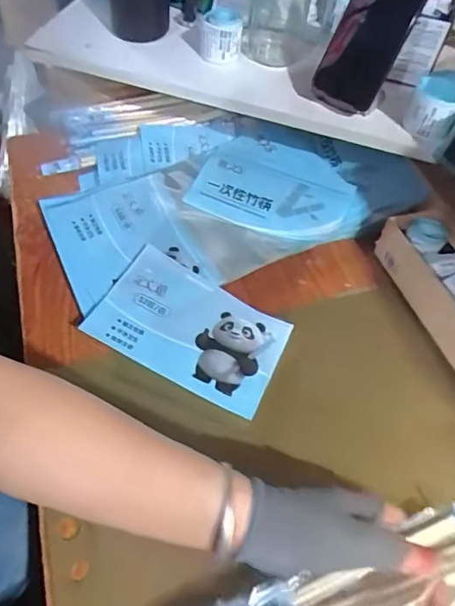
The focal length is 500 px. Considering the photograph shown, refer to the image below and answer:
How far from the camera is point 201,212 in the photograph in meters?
0.625

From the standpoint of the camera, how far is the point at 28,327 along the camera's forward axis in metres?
0.553

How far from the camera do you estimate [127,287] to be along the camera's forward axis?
55.5 cm

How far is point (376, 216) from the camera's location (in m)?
0.637

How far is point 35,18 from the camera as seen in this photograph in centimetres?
150.6

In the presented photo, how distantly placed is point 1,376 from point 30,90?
1.020m

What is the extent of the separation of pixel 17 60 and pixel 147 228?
81.2 cm

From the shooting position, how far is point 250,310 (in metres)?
0.557

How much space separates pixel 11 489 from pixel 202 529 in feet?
0.422

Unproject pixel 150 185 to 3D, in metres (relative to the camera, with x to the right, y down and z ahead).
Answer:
(-0.102, -0.155, 0.642)

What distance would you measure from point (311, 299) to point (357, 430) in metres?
0.148

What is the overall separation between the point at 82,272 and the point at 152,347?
12.8 centimetres

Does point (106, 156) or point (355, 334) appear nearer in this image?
point (355, 334)

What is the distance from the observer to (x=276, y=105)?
1.919ft

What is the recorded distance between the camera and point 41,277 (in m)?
0.577

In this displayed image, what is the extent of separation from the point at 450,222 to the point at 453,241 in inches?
0.96

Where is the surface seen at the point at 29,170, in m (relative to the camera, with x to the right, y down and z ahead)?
(-0.267, -0.179, 0.656)

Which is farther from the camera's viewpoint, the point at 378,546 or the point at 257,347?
the point at 257,347

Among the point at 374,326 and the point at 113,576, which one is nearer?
the point at 113,576

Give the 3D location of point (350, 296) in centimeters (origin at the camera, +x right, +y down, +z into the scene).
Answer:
(14.6, -0.9, 59.6)

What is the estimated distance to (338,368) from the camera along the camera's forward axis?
0.542 metres

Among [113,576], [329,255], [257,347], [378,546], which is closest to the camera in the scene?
[378,546]

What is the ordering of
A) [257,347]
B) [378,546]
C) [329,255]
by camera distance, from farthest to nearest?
[329,255] > [257,347] > [378,546]
